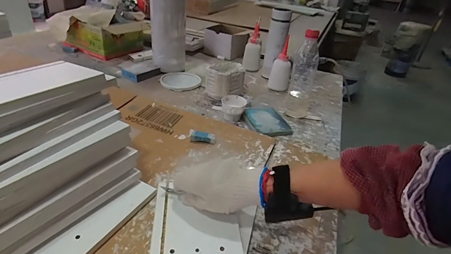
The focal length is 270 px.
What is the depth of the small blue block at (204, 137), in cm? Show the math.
Opposite edges: (190, 135), (215, 138)
Actual size ≈ 5.6 cm
Size in the image = √((215 − 190)² + (138 − 135)²) = 25 px
Depth = focal length × actual size ÷ size in the image = 270 × 5.6 ÷ 25 = 60.5 cm
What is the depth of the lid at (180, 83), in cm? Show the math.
Opposite edges: (159, 81), (201, 81)
Actual size ≈ 13.2 cm
Size in the image = 201 − 159 = 42 px
Depth = focal length × actual size ÷ size in the image = 270 × 13.2 ÷ 42 = 84.9 cm
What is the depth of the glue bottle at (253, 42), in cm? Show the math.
Opposite edges: (259, 17), (254, 72)
Actual size ≈ 20.5 cm
Size in the image = √((259 − 254)² + (72 − 17)²) = 55 px
Depth = focal length × actual size ÷ size in the image = 270 × 20.5 ÷ 55 = 100.6 cm
